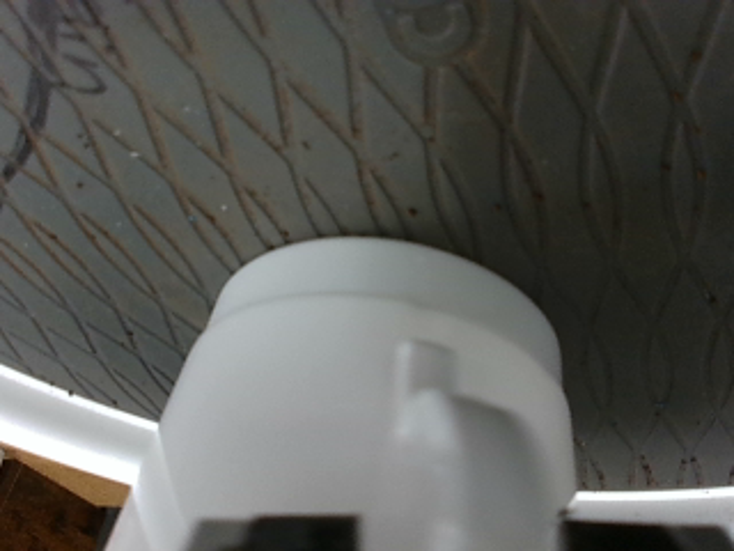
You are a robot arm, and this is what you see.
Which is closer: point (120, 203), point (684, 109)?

Point (684, 109)

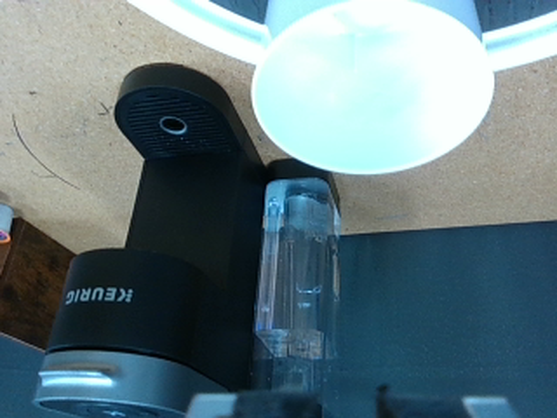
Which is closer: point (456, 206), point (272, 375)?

Point (272, 375)

